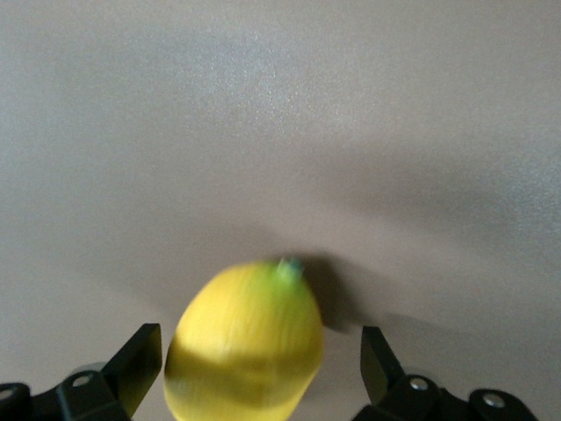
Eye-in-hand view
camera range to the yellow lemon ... 116 millimetres.
